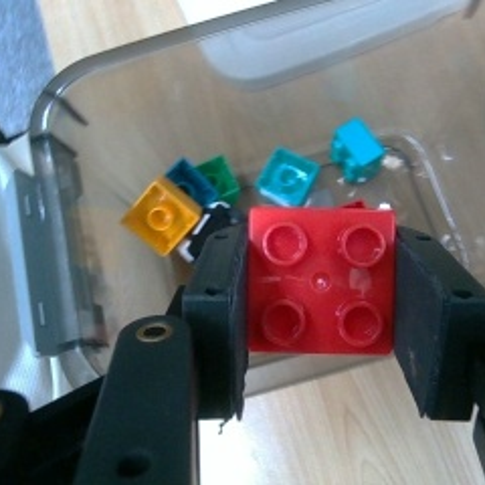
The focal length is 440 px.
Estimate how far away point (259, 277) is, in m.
0.106
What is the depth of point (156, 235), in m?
0.248
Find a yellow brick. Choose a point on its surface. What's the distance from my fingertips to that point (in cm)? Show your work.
Where the fingertips would meet: at (308, 267), depth ≈ 11.2 cm
Yellow brick: at (162, 215), depth ≈ 24.5 cm
Forward = object depth - fingertip depth = 24.5 - 11.2 = 13.3 cm
Right of the fingertips ≈ -7.1 cm
Down from the fingertips ≈ -2.1 cm
Distance = sqrt(forward^2 + right^2 + down^2) = sqrt(13.3^2 + (-7.1)^2 + (-2.1)^2) = 15.2 cm
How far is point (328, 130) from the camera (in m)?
0.328
